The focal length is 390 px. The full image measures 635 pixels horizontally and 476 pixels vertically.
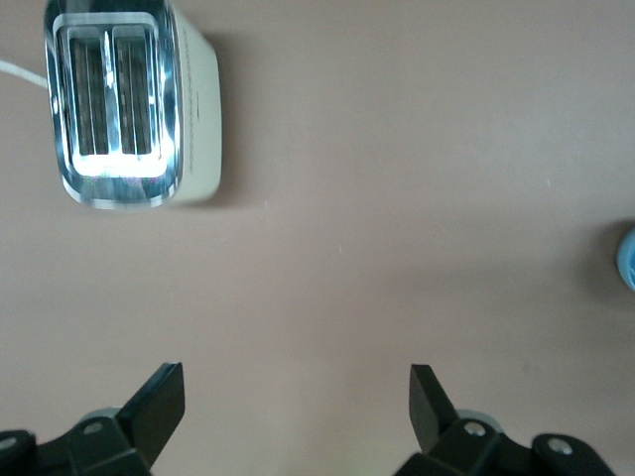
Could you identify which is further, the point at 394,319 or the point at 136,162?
the point at 394,319

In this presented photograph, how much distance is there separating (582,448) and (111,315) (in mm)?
705

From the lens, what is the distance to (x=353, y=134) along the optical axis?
1.935ft

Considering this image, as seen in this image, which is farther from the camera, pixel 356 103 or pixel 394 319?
pixel 394 319

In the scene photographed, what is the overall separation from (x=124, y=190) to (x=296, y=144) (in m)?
0.256

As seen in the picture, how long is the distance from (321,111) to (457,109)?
0.674 feet

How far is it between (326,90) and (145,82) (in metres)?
0.253

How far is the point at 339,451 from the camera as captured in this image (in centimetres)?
67.1

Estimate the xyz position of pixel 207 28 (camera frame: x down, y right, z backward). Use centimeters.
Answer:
(-32.4, -17.1, -57.8)

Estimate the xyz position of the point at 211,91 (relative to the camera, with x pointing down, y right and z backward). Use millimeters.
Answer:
(-212, -153, -539)

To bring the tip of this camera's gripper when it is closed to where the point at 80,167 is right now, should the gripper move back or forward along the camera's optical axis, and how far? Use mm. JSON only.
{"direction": "forward", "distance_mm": 298}

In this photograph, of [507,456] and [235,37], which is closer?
[507,456]

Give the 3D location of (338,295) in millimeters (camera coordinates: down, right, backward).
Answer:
(86, 30, -629)

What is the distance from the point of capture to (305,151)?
0.597 metres

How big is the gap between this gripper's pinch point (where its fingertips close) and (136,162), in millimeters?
396

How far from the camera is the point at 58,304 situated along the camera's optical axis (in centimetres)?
65.6

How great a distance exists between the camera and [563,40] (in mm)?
557

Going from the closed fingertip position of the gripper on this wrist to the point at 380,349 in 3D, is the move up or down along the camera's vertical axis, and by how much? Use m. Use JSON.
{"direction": "down", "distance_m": 0.117}

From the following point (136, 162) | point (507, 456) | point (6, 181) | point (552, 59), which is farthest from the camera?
point (6, 181)

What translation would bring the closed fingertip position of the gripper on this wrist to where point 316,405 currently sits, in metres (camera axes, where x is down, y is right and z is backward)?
(0.218, 0.002, -0.496)

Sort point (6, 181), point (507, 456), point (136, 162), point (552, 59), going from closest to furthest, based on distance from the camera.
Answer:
1. point (507, 456)
2. point (136, 162)
3. point (552, 59)
4. point (6, 181)

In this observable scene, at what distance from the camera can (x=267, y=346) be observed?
0.649 meters

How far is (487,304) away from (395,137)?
30.7 centimetres

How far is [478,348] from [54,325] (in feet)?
2.379

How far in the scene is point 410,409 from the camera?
0.564ft

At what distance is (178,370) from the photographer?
149 millimetres

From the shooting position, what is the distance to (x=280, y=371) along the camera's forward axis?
654 mm
